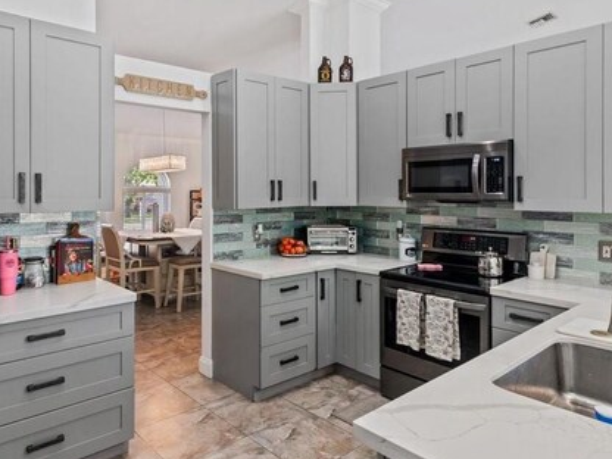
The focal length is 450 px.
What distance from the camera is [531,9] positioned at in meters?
3.41

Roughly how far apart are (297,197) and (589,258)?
78.0 inches

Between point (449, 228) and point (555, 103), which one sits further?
point (449, 228)

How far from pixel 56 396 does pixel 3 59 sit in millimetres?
1694

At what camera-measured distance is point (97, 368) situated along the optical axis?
2.27 meters

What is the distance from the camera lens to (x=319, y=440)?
2773 mm

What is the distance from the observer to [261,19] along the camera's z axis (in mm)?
4141

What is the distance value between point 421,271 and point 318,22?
2.38 metres

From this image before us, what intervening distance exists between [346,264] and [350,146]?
97 centimetres

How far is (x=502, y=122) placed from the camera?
9.73 feet

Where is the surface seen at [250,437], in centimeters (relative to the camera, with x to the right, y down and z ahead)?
(-35, 125, 276)

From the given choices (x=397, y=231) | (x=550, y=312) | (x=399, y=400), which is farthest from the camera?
(x=397, y=231)

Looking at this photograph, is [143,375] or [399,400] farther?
[143,375]

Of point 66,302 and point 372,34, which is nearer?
point 66,302

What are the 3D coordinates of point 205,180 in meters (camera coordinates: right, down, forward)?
(-0.83, -0.40, 3.54)

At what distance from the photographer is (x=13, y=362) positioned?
1.97 meters

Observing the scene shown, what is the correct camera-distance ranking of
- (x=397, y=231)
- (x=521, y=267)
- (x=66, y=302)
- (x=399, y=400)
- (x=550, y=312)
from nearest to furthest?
(x=399, y=400), (x=66, y=302), (x=550, y=312), (x=521, y=267), (x=397, y=231)

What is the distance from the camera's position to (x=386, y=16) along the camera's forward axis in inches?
165

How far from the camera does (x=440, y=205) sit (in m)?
3.59

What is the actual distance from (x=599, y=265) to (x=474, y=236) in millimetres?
731

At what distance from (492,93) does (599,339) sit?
1.78 m

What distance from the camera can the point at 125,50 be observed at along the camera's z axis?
174 inches

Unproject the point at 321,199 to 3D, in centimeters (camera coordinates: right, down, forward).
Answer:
(11, -26, 374)
